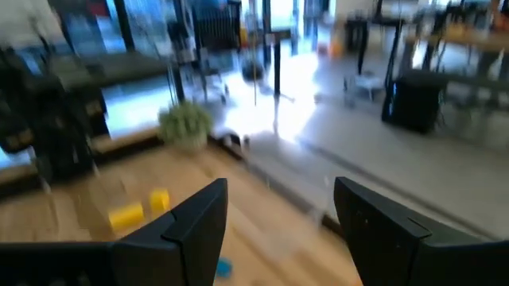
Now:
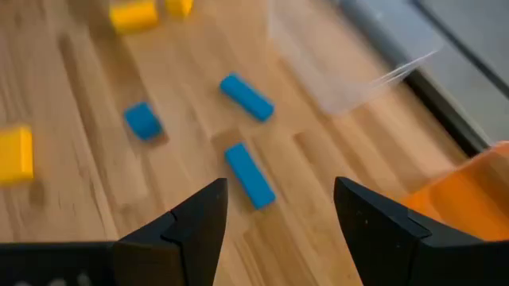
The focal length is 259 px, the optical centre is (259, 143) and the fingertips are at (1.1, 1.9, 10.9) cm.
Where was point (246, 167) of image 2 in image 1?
out of view
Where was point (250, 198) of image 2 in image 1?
out of view
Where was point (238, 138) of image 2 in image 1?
out of view
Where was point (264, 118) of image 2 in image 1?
[225, 275]
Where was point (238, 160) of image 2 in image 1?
out of view
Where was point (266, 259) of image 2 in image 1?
out of view
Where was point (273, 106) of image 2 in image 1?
[231, 264]
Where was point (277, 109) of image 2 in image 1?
[234, 265]
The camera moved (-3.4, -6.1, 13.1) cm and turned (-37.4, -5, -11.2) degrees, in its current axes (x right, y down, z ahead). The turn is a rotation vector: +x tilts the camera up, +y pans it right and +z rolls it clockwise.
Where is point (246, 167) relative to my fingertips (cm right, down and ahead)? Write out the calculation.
In image 1: out of view, so can't triangulate
Depth by eye: about 29.2 cm
Right of the camera = (x - centre x) * depth / focal length = (246 - 259) * 29.2 / 259 = -1.5 cm
Down from the camera = (y - centre y) * depth / focal length = (167 - 143) * 29.2 / 259 = 2.7 cm
Offset = (right, down, depth) - fingertips = (-1.5, 2.7, 29.2) - (1.1, 1.9, 10.9) = (-2.6, 0.8, 18.3) cm
Between the fingers? no
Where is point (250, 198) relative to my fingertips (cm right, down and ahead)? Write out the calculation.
In image 1: out of view, so can't triangulate
Depth by eye: about 28.3 cm
Right of the camera = (x - centre x) * depth / focal length = (250 - 259) * 28.3 / 259 = -1.0 cm
Down from the camera = (y - centre y) * depth / focal length = (198 - 143) * 28.3 / 259 = 6.0 cm
Offset = (right, down, depth) - fingertips = (-1.0, 6.0, 28.3) - (1.1, 1.9, 10.9) = (-2.1, 4.1, 17.4) cm
Between the fingers? no
